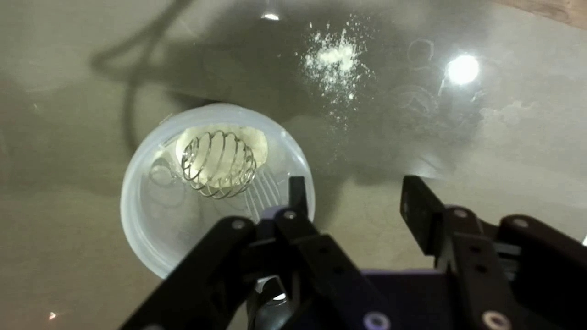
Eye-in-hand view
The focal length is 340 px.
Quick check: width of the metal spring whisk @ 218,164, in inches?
2.3 inches

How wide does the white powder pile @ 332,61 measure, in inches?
1.8 inches

